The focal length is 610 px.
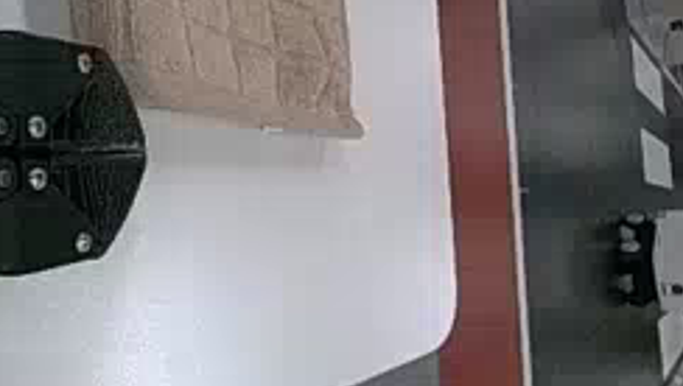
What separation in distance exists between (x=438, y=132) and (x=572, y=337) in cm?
346.5

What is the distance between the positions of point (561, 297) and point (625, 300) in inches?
67.94

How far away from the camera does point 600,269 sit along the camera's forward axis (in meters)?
4.24

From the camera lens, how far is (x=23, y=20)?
200mm

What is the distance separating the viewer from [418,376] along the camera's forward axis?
2020 mm

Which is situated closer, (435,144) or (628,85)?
(435,144)

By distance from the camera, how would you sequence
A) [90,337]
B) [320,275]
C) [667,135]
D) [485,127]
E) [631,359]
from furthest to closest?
[667,135], [631,359], [485,127], [320,275], [90,337]

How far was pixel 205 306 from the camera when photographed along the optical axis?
0.26m

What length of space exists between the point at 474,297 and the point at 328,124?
223.5cm

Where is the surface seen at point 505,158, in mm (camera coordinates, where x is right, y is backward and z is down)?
(764, -2830, -166)

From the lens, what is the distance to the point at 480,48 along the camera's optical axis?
8.804ft

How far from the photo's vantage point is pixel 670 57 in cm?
726.4

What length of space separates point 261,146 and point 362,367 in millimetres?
137

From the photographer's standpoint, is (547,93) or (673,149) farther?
(673,149)

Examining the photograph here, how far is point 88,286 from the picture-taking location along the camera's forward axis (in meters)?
0.21

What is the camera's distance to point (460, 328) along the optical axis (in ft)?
7.61

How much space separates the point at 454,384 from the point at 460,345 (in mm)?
144

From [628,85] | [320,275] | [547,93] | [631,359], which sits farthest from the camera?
[628,85]

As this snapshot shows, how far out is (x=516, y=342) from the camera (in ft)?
9.15

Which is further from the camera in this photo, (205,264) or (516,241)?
(516,241)

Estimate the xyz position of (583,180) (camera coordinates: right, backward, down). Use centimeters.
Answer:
(161.9, -404.9, -8.7)

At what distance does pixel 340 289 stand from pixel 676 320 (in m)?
7.47

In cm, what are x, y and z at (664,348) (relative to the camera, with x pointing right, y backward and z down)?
(317.9, -603.7, 152.3)
